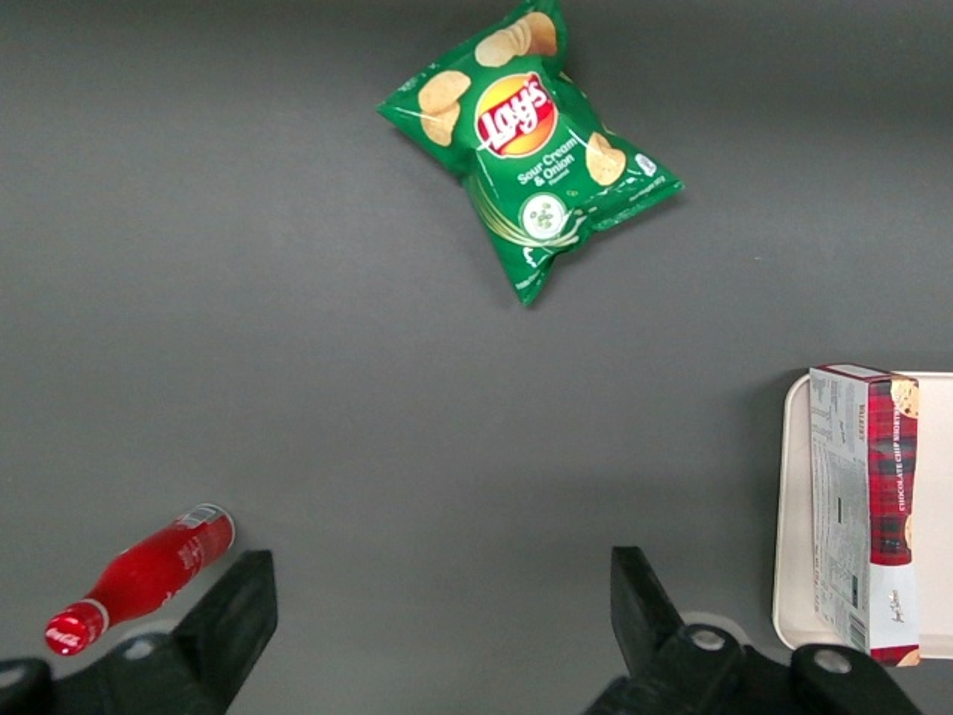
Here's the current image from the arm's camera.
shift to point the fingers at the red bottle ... left 0.234 metres; down 0.140 metres
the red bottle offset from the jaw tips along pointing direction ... 0.237 metres
